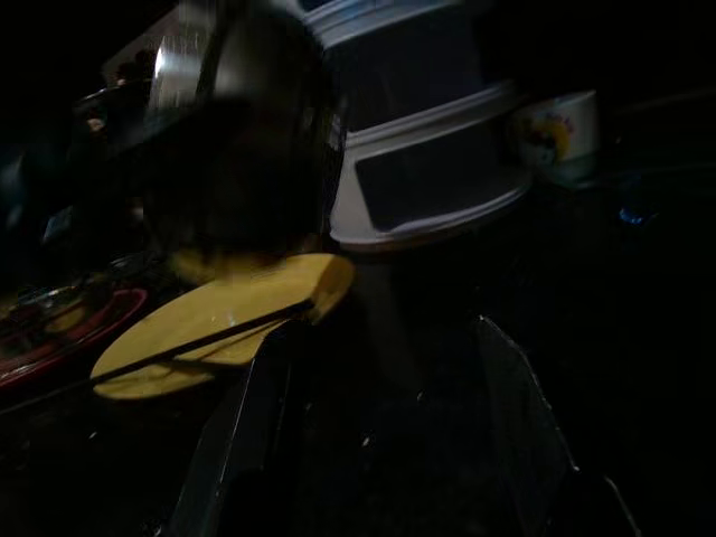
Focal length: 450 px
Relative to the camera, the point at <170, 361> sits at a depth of 324 mm.
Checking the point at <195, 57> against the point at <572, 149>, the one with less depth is the point at <195, 57>.
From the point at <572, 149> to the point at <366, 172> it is 215 mm.
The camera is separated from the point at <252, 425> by 70 mm.
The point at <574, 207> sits 401 mm from the camera.
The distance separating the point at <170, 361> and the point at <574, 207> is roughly 357 mm.
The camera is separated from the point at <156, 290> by 579 mm.
